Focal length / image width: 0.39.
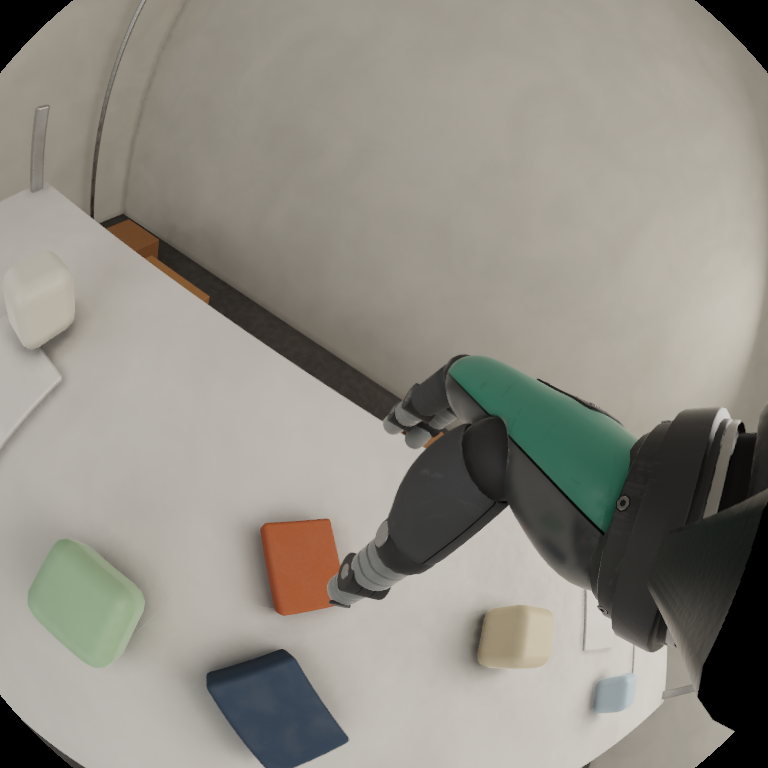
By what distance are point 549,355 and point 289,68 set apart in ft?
6.478

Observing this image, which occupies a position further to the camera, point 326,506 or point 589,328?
point 589,328

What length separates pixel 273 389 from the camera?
52.0 cm

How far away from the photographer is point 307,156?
1082mm

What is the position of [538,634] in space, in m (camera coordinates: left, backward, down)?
(-0.275, -0.345, 0.445)

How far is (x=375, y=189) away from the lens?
44.69 inches

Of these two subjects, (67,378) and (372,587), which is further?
(67,378)

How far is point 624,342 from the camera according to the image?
121.2cm

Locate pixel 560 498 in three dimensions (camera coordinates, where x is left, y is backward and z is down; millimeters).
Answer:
(-44, -61, 28)

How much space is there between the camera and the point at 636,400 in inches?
54.35

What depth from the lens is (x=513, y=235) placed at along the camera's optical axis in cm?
110.6

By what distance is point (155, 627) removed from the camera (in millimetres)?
201

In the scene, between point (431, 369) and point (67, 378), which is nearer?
point (67, 378)

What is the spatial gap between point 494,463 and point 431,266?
1.364m

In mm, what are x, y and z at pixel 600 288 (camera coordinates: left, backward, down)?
(-1029, -1105, -454)

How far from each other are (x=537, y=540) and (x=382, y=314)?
153.3 centimetres

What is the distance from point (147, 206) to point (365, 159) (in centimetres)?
166.9

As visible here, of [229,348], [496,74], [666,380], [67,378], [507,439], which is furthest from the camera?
[666,380]

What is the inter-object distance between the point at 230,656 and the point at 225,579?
112mm

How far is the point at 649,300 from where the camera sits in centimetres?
103.0

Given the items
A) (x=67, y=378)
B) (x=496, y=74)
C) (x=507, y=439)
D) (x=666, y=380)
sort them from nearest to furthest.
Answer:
(x=507, y=439) < (x=67, y=378) < (x=496, y=74) < (x=666, y=380)

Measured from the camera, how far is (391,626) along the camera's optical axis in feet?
1.188

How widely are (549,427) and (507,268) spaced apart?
4.453ft
